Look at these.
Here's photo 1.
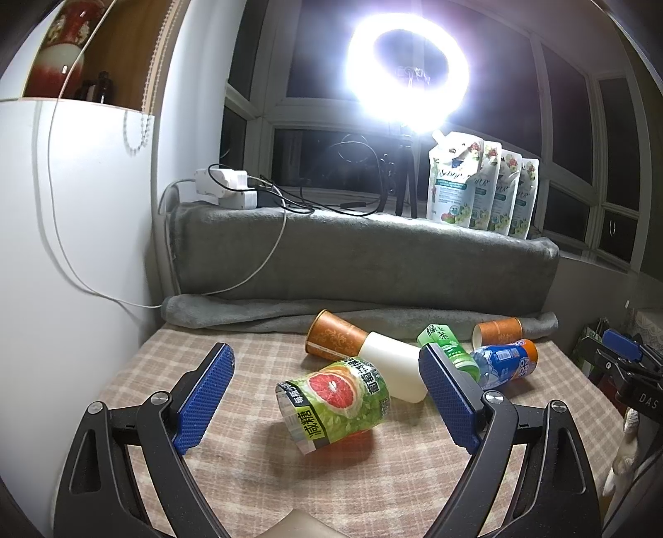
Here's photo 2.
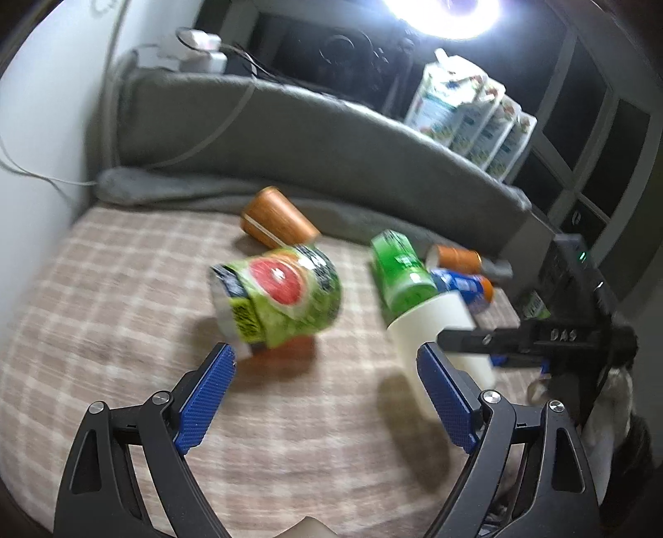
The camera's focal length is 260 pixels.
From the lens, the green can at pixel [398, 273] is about two hundred ninety-nine millimetres away.
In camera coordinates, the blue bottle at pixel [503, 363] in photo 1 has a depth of two hundred seventy-six millimetres.
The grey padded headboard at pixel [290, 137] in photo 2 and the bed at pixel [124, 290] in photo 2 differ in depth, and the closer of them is the bed.
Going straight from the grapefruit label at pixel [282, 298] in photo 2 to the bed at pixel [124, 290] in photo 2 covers one hundred seventy-five millimetres.
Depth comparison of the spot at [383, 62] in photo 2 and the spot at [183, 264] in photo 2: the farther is the spot at [383, 62] in photo 2.
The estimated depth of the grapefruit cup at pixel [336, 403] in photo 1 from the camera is two hundred six millimetres.
